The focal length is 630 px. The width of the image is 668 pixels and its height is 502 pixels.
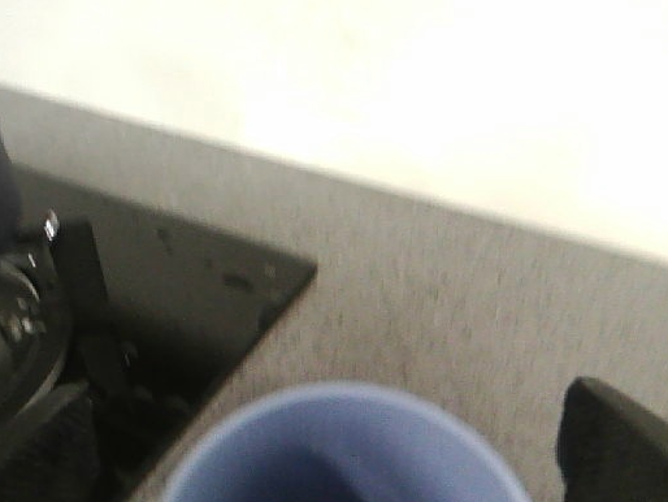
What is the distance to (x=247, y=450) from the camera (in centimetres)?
16.1

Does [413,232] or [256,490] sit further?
[413,232]

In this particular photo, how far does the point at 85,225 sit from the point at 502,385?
211mm

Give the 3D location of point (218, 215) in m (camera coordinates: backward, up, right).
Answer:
(-0.413, 0.023, -0.075)

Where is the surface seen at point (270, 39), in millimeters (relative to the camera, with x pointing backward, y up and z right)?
(-424, 140, -42)

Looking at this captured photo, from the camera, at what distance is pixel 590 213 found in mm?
389

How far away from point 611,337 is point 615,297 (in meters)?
0.033

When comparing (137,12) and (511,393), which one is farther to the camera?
(137,12)

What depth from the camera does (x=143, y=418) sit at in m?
0.282

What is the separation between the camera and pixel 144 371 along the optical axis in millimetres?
303

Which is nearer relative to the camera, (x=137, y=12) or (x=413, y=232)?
(x=413, y=232)

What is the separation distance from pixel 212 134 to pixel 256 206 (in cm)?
10.1

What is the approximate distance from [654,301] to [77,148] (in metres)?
0.403

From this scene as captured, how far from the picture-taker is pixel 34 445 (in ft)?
0.290

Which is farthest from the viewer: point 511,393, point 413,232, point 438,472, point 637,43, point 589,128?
point 413,232

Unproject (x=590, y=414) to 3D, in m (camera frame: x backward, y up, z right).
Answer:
(-0.097, -0.025, 0.039)

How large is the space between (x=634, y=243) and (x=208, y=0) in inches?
12.38

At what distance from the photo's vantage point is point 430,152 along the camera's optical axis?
0.414 metres

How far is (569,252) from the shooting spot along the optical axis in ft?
1.266

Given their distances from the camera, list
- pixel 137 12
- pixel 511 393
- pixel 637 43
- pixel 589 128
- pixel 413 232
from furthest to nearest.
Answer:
pixel 137 12
pixel 413 232
pixel 589 128
pixel 637 43
pixel 511 393

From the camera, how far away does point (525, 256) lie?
0.383 m

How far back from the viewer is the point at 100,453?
99 mm
